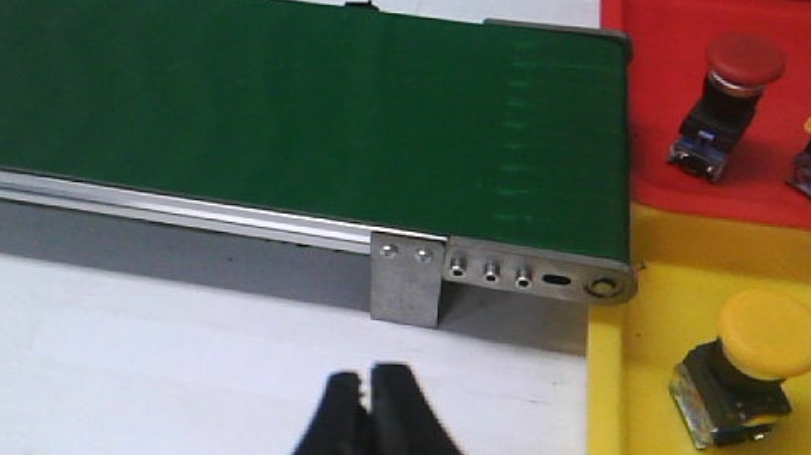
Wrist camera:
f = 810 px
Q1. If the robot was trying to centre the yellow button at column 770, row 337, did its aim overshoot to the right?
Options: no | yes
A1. no

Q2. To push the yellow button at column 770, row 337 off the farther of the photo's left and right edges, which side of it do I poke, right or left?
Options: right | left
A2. right

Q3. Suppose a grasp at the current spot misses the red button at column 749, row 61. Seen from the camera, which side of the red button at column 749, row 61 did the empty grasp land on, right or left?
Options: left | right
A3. left

